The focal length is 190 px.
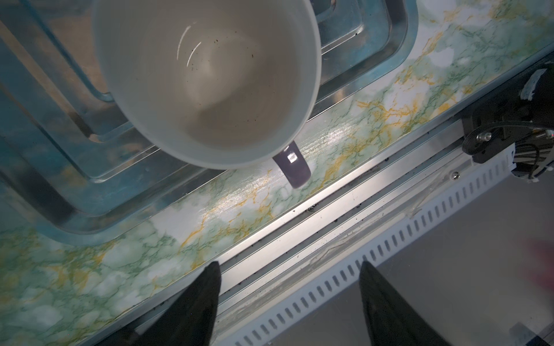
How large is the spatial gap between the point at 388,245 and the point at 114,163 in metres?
0.293

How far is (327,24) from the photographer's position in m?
0.168

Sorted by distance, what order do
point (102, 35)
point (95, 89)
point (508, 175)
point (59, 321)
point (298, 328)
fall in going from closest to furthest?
point (102, 35) → point (95, 89) → point (59, 321) → point (298, 328) → point (508, 175)

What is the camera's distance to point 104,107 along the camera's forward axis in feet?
0.476

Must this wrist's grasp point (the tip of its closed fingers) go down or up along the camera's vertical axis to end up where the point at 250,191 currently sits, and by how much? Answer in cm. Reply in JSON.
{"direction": "up", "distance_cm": 2.3}

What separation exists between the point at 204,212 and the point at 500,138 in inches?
13.29

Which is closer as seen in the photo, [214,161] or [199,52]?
[214,161]

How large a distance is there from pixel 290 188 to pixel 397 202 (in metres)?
0.131

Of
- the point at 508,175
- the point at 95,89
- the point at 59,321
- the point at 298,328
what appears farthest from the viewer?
the point at 508,175

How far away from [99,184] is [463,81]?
0.363 m

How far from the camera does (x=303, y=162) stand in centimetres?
11.3

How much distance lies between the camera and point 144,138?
0.155 meters

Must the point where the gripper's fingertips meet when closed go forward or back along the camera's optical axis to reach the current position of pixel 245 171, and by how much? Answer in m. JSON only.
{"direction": "forward", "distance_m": 0.088}

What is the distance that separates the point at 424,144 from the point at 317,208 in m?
0.140

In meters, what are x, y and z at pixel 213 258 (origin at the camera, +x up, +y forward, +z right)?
(-0.092, 0.195, -0.076)

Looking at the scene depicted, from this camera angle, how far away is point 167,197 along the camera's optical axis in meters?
0.167

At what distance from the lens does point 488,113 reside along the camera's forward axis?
0.220 m

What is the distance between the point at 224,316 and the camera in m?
0.212

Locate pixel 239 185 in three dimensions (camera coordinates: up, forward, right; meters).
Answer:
(-0.022, 0.184, -0.047)

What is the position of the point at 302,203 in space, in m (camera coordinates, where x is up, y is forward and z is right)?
(-0.043, 0.204, 0.014)

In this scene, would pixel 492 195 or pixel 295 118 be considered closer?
pixel 295 118

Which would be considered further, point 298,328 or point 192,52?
point 298,328

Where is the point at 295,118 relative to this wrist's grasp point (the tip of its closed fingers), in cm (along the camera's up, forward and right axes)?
(7.0, 0.3, 0.4)

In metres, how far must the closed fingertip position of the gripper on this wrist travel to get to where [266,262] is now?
0.129

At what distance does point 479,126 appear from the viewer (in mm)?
221

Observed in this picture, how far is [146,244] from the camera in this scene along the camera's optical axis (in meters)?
0.176

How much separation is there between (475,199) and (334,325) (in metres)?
0.239
